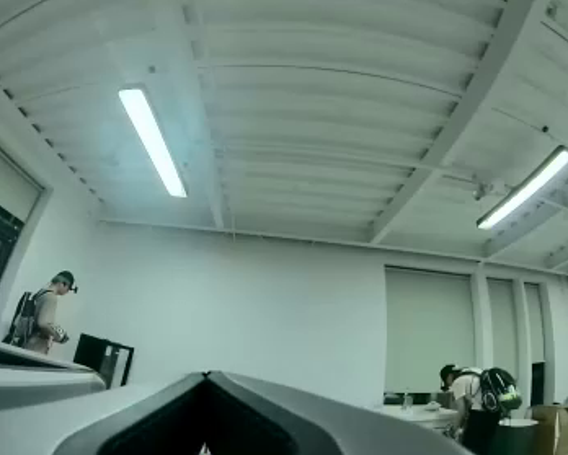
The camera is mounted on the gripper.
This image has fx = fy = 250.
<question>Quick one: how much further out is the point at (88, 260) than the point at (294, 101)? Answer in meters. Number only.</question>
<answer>1.0</answer>
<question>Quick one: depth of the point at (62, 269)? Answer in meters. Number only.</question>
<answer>2.2</answer>
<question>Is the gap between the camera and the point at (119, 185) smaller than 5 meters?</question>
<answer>yes</answer>
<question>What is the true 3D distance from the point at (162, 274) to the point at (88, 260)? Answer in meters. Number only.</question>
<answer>1.2</answer>
